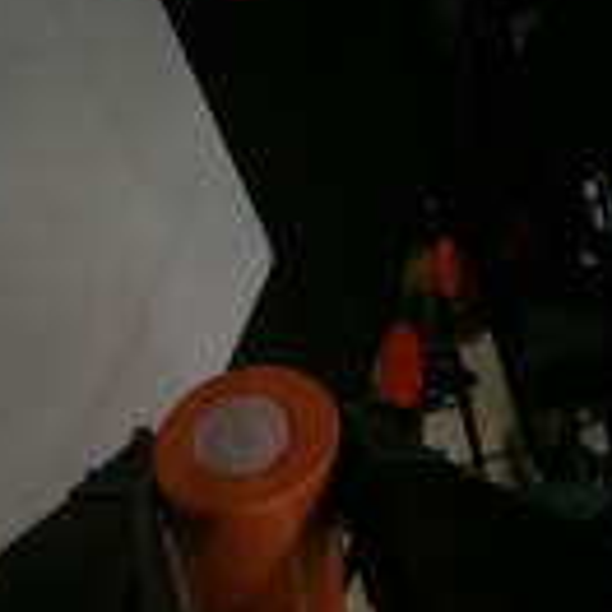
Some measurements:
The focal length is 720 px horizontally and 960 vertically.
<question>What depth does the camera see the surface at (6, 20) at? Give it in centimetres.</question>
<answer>About 26.7 centimetres</answer>
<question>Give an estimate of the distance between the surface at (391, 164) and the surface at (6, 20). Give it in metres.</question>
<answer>About 0.321 metres</answer>
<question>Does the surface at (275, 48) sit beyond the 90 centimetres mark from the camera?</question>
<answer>Nope</answer>
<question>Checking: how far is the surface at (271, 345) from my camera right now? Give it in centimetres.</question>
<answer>About 40.0 centimetres</answer>
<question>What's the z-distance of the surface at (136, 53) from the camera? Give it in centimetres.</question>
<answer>About 32.5 centimetres</answer>
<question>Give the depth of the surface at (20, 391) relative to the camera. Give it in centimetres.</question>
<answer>About 26.2 centimetres</answer>
